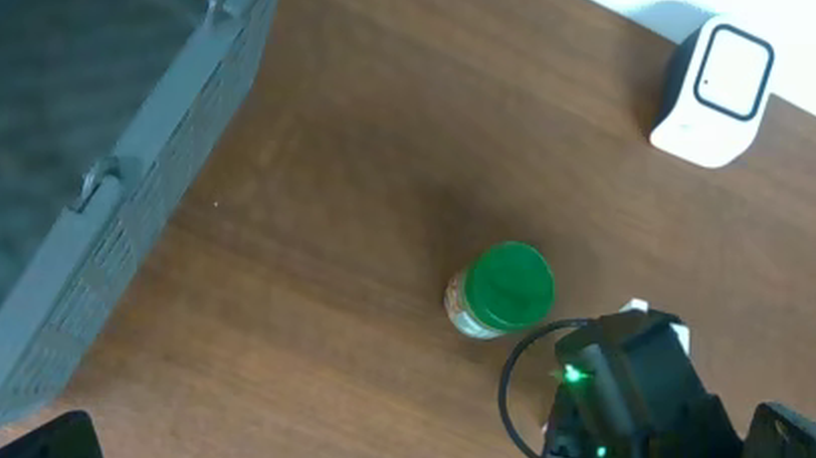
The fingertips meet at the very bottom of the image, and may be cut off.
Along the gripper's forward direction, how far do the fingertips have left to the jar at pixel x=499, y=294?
Approx. 35.1 cm.
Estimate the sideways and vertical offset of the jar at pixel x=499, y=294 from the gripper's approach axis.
The gripper should go 5.3 cm right and 20.2 cm down.
